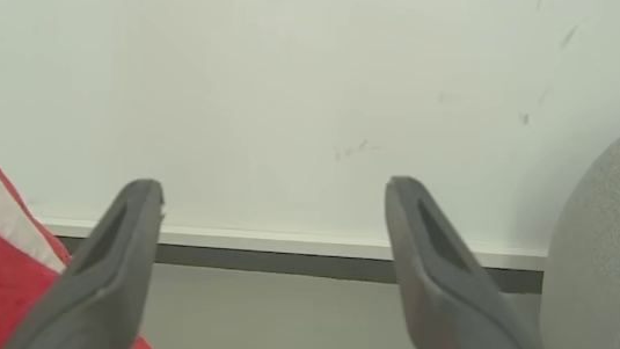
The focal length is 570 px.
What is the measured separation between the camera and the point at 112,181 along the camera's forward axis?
0.782 metres

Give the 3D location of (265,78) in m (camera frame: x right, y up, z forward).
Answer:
(-0.051, 0.114, 0.656)

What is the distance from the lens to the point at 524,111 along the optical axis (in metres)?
0.614

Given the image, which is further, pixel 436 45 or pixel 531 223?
pixel 531 223

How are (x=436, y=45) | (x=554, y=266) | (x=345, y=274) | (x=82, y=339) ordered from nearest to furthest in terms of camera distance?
(x=82, y=339)
(x=554, y=266)
(x=436, y=45)
(x=345, y=274)

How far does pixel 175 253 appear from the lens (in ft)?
2.717

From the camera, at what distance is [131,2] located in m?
0.645

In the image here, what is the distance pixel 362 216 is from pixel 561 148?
0.247 m

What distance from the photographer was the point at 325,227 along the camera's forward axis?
74.9 cm

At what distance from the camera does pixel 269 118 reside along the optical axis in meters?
0.682

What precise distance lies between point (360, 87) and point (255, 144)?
0.155 metres

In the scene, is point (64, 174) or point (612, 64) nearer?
point (612, 64)

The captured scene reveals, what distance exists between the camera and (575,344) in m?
0.431

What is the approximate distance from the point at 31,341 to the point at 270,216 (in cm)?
68.8

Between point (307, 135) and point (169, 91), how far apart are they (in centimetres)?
18.0

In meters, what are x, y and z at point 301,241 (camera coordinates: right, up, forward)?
(-0.010, -0.089, 0.758)

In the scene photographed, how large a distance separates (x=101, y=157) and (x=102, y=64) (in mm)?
138

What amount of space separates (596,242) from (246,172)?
42.9 centimetres

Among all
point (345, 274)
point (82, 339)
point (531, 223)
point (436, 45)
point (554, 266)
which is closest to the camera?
point (82, 339)

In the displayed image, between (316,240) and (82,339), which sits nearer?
(82,339)

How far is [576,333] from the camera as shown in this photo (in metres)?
0.430

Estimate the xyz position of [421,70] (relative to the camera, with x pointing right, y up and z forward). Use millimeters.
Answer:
(121, 114, 613)

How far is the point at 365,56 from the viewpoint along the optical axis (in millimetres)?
618
